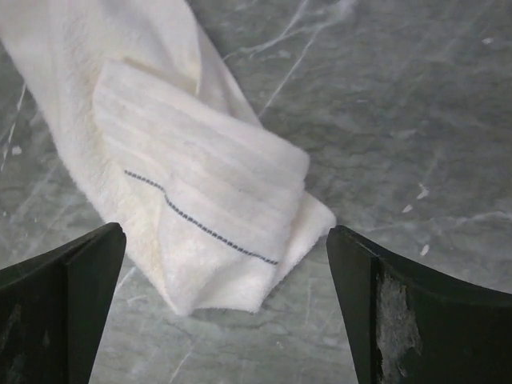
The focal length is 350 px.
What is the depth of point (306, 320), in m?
0.26
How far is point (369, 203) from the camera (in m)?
0.25
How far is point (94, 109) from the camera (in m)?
0.25
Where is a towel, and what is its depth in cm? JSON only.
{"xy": [181, 170], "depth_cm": 22.3}
